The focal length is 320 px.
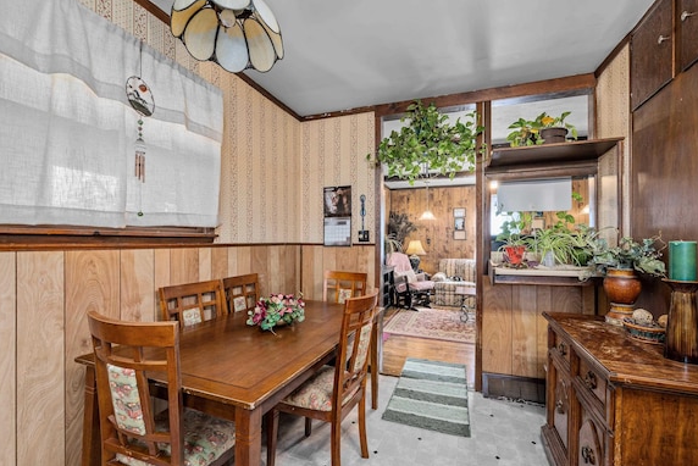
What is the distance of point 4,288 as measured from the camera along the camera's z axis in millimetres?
1285

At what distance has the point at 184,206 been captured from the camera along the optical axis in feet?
6.73

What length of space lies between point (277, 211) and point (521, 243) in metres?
2.16

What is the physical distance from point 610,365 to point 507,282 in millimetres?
1187

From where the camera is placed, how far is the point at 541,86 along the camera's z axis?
8.88 ft

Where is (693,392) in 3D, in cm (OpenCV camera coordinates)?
(109, 51, 100)

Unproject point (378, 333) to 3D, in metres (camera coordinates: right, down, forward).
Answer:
(0.28, 0.96, 3.03)

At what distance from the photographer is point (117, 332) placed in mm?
1054

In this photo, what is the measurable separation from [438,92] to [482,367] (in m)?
2.48

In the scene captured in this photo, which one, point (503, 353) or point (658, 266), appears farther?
point (503, 353)

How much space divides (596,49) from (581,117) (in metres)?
1.54

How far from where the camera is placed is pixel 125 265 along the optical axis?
172 cm

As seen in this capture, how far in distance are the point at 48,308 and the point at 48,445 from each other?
24.3 inches

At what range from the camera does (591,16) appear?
198 centimetres

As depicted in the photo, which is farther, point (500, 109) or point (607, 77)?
point (500, 109)

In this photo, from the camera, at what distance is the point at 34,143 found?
1371mm

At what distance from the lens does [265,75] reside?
269 cm

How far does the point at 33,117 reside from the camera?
1363 mm

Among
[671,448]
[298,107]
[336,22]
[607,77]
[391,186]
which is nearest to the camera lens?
[671,448]

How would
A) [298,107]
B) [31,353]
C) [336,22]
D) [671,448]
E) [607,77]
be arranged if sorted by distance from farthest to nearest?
1. [298,107]
2. [607,77]
3. [336,22]
4. [31,353]
5. [671,448]

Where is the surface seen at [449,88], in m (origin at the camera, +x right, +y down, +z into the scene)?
(0.89, -1.28, 2.88)

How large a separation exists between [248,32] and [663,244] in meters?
2.34
